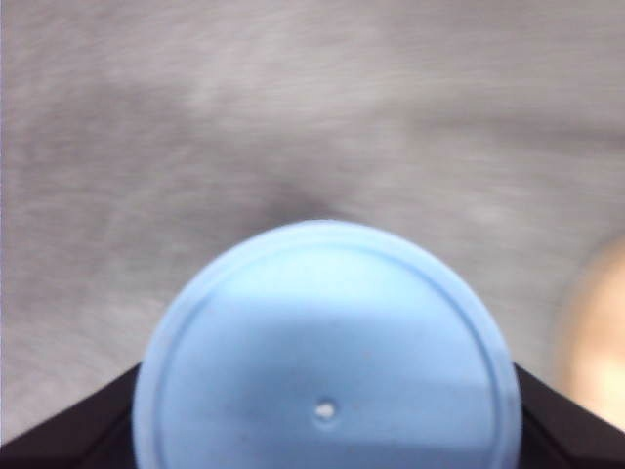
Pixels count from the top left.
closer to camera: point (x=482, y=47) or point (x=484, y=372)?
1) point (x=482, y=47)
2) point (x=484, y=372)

2

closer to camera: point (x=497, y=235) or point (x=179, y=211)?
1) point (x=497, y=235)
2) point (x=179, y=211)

2

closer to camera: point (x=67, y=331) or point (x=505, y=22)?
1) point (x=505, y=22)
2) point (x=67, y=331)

2

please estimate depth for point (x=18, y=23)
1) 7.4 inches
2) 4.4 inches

1

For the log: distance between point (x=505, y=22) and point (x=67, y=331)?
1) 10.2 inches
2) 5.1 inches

1

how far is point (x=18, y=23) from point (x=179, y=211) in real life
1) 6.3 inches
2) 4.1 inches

2

